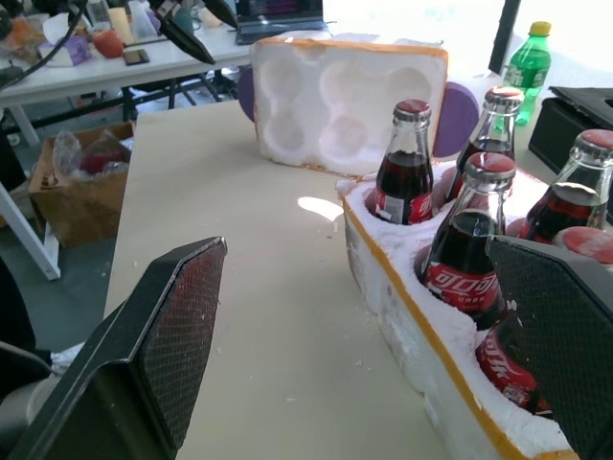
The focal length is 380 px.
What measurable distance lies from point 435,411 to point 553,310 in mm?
226

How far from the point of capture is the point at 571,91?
529 mm

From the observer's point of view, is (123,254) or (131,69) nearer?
(123,254)

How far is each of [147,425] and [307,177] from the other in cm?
52.2

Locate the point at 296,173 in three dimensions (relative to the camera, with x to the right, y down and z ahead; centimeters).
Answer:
(-0.8, -8.4, 58.2)

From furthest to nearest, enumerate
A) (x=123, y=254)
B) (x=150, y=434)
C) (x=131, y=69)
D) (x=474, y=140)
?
(x=131, y=69)
(x=123, y=254)
(x=474, y=140)
(x=150, y=434)

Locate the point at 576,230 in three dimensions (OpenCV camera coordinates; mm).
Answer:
(137, 1, 187)

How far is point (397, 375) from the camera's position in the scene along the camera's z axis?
31.6 centimetres

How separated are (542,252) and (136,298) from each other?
83 mm

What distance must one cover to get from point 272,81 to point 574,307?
0.493 meters

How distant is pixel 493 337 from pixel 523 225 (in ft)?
0.362

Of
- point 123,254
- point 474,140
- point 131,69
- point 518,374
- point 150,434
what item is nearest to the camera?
point 150,434

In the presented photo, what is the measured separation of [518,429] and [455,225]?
0.115 metres

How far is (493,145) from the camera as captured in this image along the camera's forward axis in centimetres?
32.7

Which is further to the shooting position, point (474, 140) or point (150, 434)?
point (474, 140)

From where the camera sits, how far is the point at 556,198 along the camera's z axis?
250 mm

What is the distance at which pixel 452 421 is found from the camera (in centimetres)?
23.7

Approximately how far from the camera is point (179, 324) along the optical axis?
0.229ft

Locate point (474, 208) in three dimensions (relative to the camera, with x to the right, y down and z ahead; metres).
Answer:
(0.105, -0.012, 0.229)

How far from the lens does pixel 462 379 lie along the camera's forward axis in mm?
205

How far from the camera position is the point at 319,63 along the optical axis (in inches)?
18.54

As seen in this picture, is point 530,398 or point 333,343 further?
point 333,343

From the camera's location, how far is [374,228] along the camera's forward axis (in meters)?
0.307
